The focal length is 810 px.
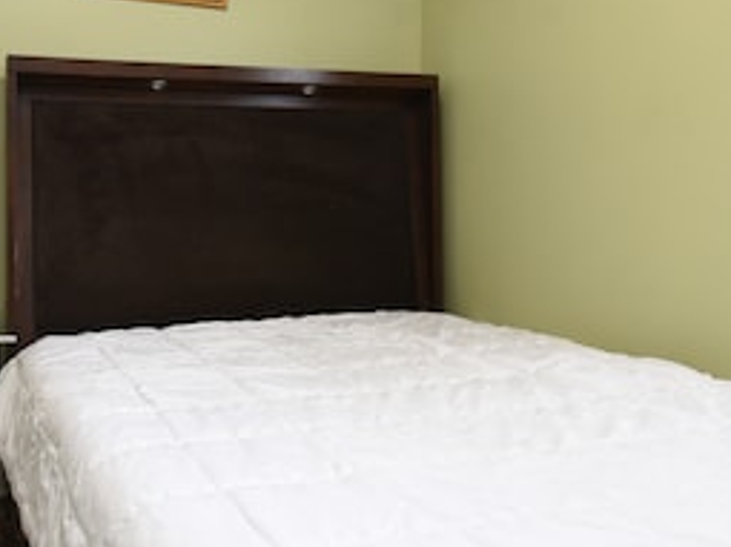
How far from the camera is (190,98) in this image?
2773 millimetres

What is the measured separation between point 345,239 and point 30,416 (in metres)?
1.43

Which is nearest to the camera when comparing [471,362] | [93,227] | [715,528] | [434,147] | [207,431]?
[715,528]

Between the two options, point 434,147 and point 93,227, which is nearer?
point 93,227

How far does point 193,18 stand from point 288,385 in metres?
1.63

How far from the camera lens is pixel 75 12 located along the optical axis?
8.83ft

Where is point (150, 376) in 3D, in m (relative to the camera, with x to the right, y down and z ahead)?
(-0.51, 0.23, 1.88)

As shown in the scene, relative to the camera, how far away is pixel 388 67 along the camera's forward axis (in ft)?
10.8

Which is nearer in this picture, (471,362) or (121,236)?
(471,362)

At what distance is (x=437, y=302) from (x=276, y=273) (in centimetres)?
64

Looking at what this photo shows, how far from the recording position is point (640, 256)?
244 centimetres

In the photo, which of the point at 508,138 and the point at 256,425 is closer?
the point at 256,425

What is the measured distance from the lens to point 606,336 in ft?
8.43

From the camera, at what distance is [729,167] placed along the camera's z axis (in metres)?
2.17

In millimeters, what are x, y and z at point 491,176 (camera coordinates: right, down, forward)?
(437, -366, 2992)

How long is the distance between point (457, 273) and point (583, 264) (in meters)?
0.65

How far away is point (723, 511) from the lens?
4.05ft

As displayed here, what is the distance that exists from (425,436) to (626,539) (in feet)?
1.57

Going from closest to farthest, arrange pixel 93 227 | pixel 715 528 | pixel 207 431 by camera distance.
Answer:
1. pixel 715 528
2. pixel 207 431
3. pixel 93 227

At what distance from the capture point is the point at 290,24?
308 cm

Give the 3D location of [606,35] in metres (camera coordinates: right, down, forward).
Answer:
(0.70, -0.72, 2.47)

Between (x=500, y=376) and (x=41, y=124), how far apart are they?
5.43ft

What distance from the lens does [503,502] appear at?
4.03 feet
